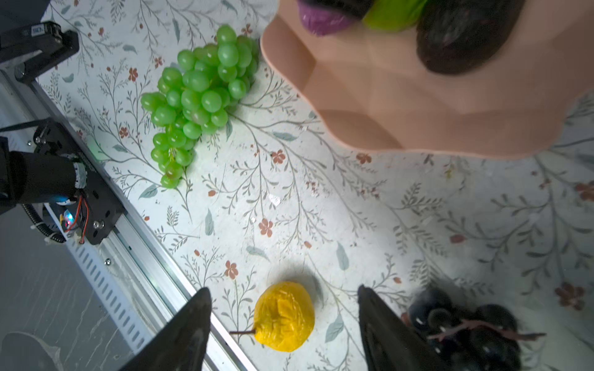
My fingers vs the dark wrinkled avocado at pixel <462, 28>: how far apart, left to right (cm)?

From here, 11.5 cm right.

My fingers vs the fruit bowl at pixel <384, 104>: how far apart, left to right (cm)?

From here, 8.8 cm right.

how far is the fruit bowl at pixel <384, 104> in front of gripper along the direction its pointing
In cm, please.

The fruit bowl at pixel <384, 104>: 12.8 cm.

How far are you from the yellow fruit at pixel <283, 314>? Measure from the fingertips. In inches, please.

The fingertips are 3.8 in from the yellow fruit at pixel <283, 314>.

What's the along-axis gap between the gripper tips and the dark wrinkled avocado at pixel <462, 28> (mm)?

97 mm forward.

